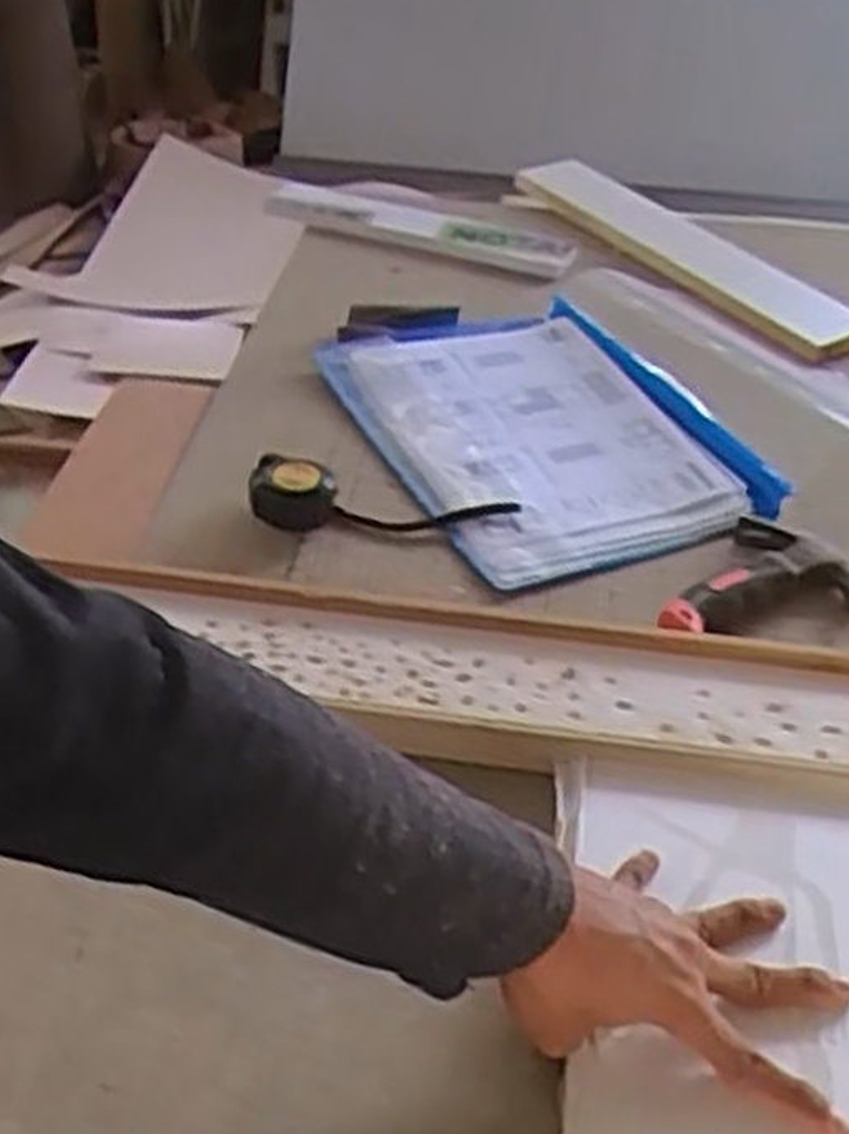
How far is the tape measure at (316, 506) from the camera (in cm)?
97.9
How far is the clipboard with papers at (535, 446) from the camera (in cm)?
108.9
